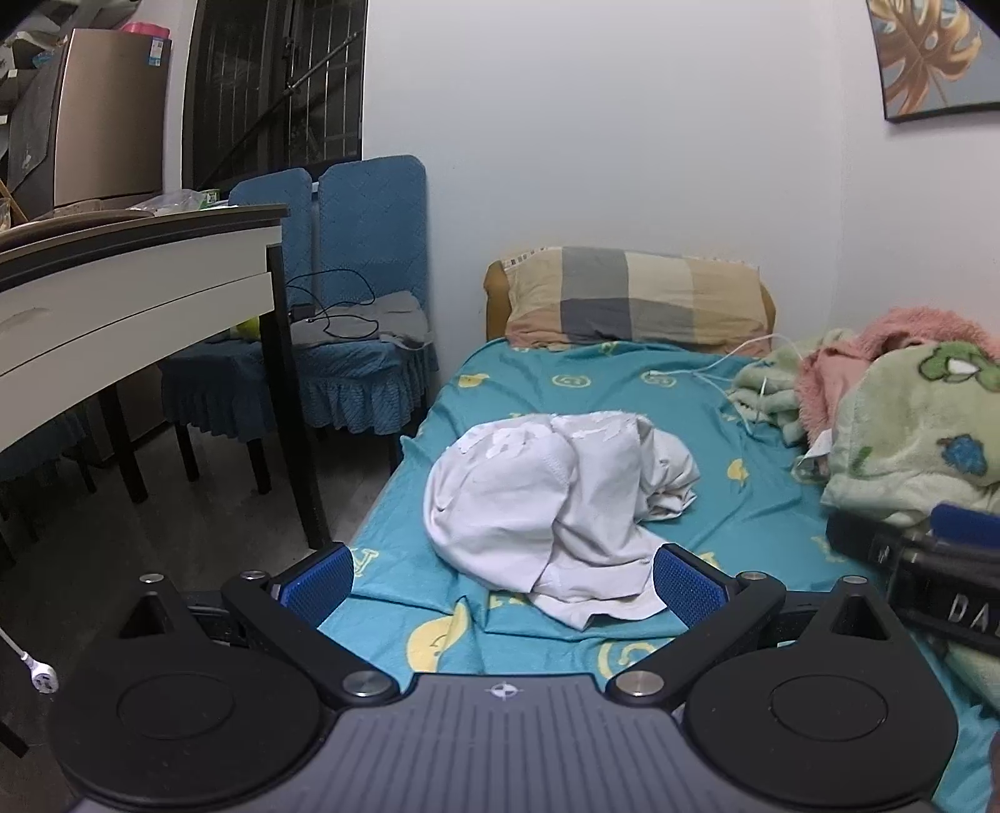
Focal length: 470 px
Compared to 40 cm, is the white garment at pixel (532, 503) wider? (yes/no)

No.

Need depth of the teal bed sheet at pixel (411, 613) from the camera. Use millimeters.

383 mm.

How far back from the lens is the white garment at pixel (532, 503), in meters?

0.403 m.

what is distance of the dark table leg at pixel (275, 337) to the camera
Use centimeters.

80.6 cm.

